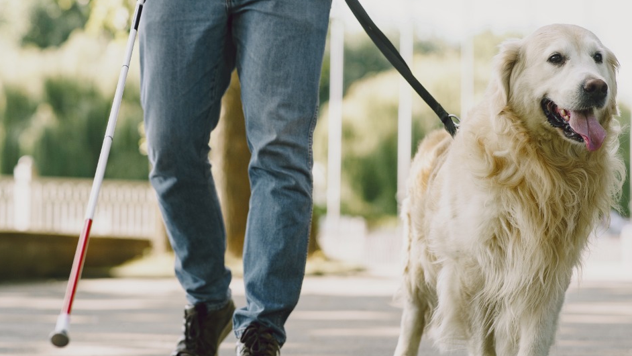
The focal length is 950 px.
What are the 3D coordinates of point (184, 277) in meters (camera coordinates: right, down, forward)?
(-0.49, 0.38, 3.60)

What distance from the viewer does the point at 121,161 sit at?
23.0 m

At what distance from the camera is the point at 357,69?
122 ft

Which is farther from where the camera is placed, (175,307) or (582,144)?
(175,307)

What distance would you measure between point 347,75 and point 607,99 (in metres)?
34.1

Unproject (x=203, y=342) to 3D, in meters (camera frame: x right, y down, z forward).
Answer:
(-0.42, 0.61, 3.52)

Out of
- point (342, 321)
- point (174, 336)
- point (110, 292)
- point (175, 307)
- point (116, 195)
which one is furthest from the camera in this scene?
point (116, 195)

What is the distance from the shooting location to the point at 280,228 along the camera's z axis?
127 inches

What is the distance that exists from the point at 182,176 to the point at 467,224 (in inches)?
41.1

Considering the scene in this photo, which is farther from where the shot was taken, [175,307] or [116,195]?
[116,195]

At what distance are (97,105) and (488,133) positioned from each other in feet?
68.1

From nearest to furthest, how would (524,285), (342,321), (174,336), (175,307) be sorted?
(524,285)
(174,336)
(342,321)
(175,307)

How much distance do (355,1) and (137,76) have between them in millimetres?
19299

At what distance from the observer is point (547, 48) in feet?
10.9

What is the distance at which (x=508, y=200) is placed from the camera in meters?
3.09

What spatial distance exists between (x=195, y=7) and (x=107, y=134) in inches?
25.8

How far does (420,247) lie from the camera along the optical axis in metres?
3.70

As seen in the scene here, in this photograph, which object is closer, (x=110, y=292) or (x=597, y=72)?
(x=597, y=72)

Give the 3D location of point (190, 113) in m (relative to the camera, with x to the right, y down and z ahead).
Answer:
(-0.44, -0.23, 3.36)

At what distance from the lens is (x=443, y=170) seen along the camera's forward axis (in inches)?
135

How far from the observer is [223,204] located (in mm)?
11961

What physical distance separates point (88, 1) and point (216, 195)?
11819mm

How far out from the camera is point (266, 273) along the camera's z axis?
319 centimetres
